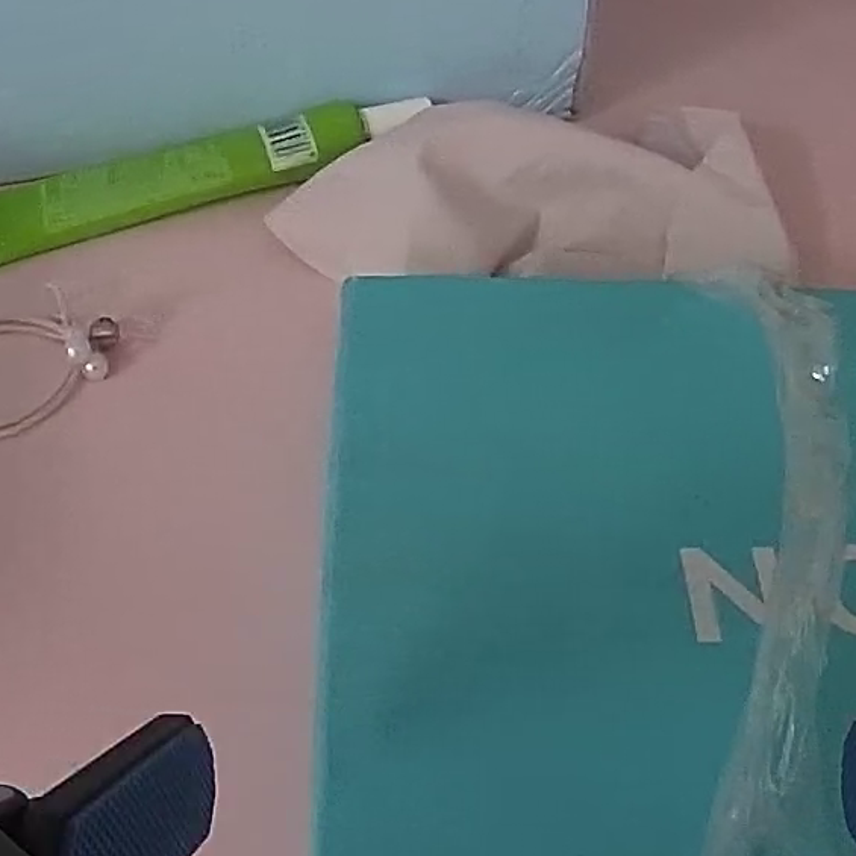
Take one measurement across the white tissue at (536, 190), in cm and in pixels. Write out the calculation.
Physical size ~ 14.0 cm
Endpoints: (296, 190), (768, 190)
Size in pixels = 768 - 296 = 472 px
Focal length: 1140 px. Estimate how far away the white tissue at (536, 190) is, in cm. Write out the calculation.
Distance = focal length * physical size / size in pixels = 1140 * 14.0 / 472 = 33.8 cm
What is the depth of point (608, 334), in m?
0.263
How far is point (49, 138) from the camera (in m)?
0.334
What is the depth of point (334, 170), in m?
0.321
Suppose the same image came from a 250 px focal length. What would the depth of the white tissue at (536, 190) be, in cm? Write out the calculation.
Distance = focal length * physical size / size in pixels = 250 * 14.0 / 472 = 7.4 cm
